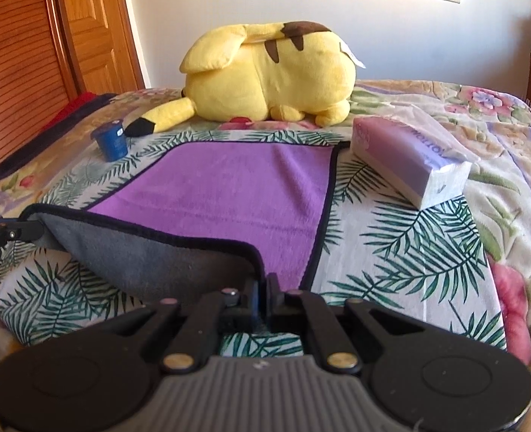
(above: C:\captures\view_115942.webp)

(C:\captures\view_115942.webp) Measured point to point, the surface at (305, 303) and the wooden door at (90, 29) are one hundred eighty-four centimetres apart.
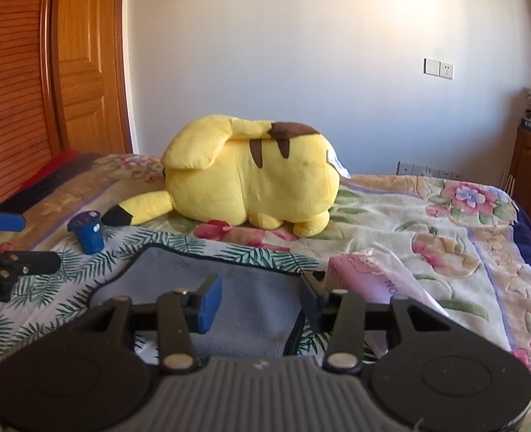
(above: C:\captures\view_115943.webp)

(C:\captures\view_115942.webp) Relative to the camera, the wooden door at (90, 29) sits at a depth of one hundred twelve centimetres.
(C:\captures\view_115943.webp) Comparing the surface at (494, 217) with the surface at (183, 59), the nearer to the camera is the surface at (494, 217).
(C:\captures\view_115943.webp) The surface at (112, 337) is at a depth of six centimetres.
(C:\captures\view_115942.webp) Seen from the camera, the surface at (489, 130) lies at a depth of forty-seven centimetres.
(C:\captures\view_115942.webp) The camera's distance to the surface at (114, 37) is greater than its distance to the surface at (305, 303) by one hundred twenty-three centimetres.
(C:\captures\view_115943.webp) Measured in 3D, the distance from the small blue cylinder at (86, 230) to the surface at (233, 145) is thirty-four centimetres.
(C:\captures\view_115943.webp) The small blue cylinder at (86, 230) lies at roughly forty-three centimetres from the camera.
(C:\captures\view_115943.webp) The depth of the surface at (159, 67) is one hundred fifty centimetres.
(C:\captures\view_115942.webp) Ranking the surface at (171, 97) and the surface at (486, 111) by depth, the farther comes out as the surface at (171, 97).
